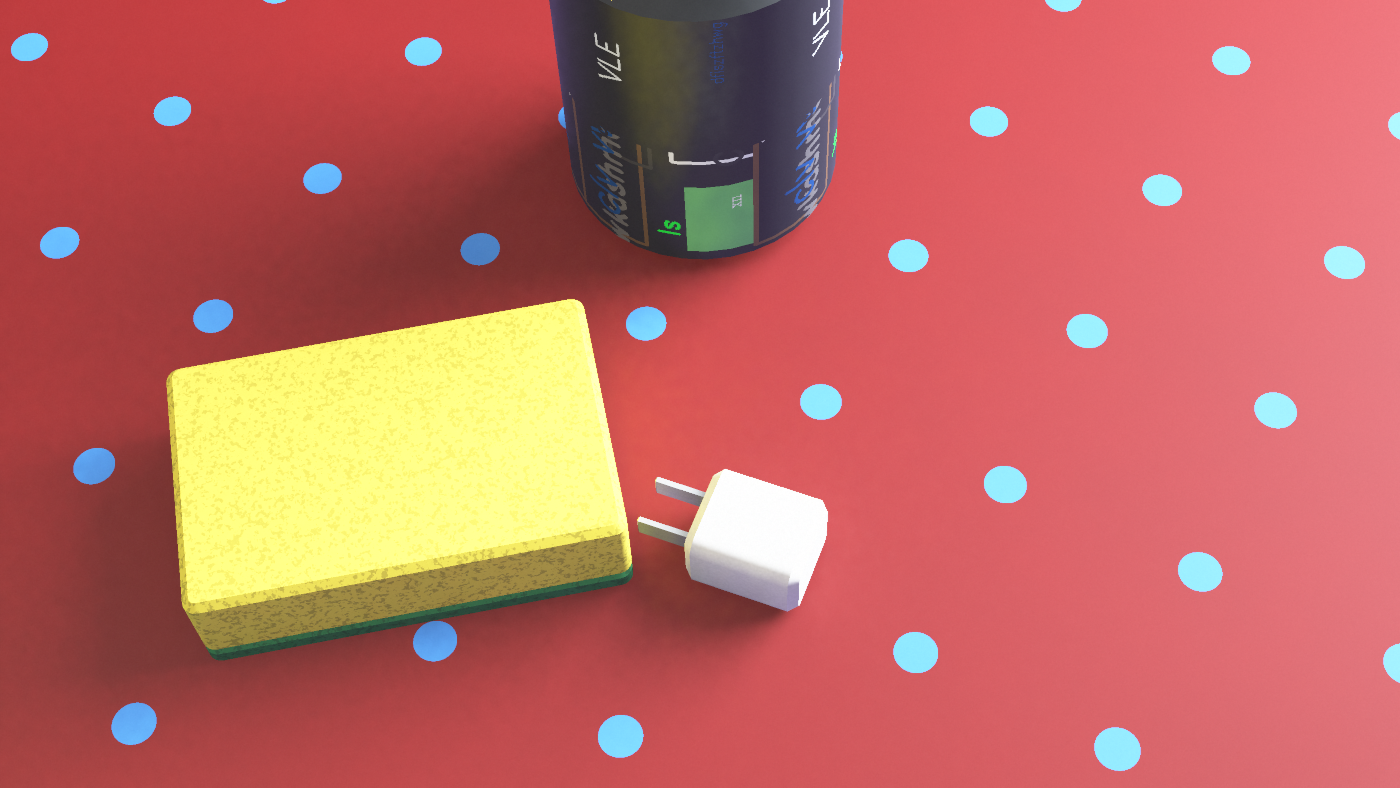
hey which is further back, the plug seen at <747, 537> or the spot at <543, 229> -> spot at <543, 229>
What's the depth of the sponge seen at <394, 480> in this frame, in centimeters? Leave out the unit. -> 52.1
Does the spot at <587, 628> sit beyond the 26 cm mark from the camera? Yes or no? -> Yes.
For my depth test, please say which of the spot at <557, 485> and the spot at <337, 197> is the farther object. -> spot at <337, 197>
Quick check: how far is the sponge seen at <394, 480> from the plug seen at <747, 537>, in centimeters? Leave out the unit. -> 9.2
